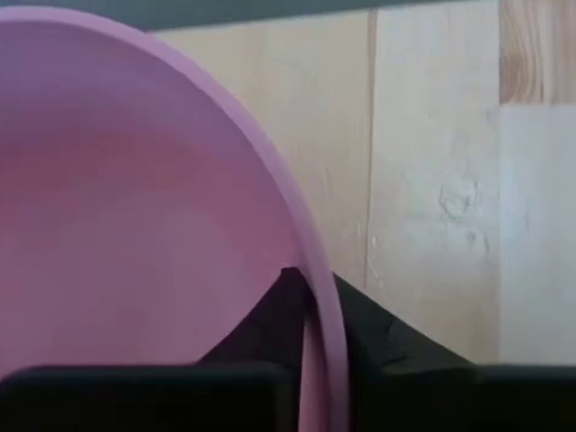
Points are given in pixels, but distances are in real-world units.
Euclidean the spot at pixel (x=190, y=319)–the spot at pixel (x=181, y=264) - 1.9 cm.
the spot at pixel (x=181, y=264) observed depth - 13.4 cm.
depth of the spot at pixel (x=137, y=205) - 13.4 cm.
